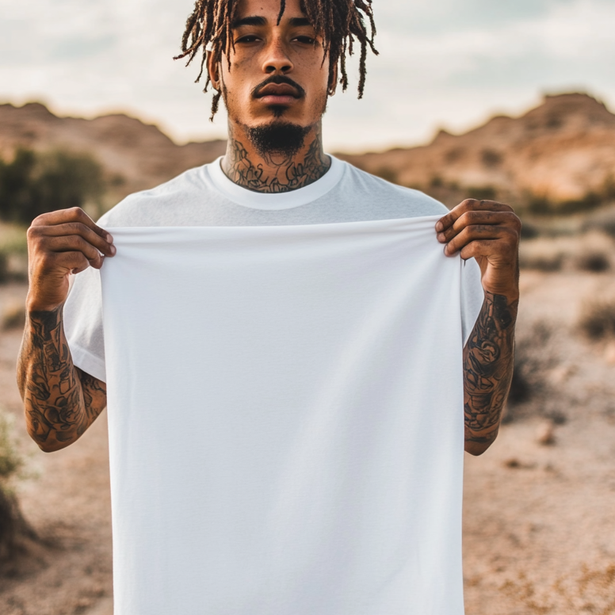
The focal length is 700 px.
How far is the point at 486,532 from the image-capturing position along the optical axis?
15.8 feet

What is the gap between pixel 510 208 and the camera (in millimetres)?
1779

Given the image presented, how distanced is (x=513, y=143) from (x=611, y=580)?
79011 millimetres

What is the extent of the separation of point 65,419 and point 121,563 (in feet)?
1.39

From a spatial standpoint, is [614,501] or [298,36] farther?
[614,501]

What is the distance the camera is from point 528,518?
16.3ft

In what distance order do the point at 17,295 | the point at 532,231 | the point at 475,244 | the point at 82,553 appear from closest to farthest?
1. the point at 475,244
2. the point at 82,553
3. the point at 17,295
4. the point at 532,231

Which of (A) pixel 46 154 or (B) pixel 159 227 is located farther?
(A) pixel 46 154

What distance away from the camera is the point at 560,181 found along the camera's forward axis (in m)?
60.0

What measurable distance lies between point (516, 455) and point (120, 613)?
4.94 metres

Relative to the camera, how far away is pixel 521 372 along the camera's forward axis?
7267 mm

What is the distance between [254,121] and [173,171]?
71.7m

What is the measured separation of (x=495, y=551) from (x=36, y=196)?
67.1 ft

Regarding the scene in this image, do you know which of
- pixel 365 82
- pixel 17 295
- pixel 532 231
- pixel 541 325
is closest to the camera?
pixel 365 82

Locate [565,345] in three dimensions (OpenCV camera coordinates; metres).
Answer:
(3.44, 0.50, 9.49)

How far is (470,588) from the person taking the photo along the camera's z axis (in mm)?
4133

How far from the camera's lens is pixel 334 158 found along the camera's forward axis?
7.20ft

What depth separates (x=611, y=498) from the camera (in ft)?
17.3

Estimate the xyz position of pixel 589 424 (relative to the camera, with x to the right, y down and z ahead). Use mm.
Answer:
(2678, 1109, 6792)

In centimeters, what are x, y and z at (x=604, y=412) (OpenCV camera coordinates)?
(295, 104, 712)

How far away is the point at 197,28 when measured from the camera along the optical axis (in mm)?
2323

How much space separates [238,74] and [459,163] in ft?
257

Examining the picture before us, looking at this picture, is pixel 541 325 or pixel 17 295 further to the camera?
pixel 17 295
